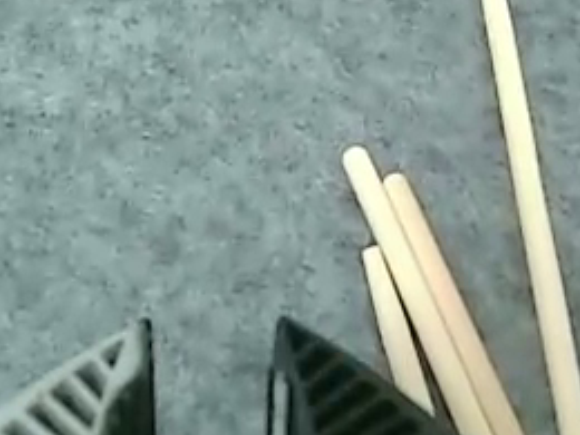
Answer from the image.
In camera coordinates, the spot at pixel (253, 27) has a depth of 0.221 meters.
The spot at pixel (39, 41) and the spot at pixel (253, 27) sit about 0.046 meters from each other.
The spot at pixel (364, 12) has a depth from the camera of 0.226 meters.
